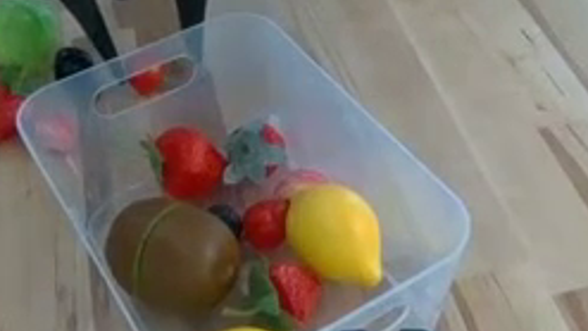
Viewed from the camera, which direction does the brown oval toy move if it trades places with the yellow lemon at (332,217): left or right? Format: JSON

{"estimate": "right"}

If objects are stored in an array ordered by image column, with index 0 at the left, which gets index 0: the brown oval toy or the yellow lemon? Format: JSON

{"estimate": "the brown oval toy"}

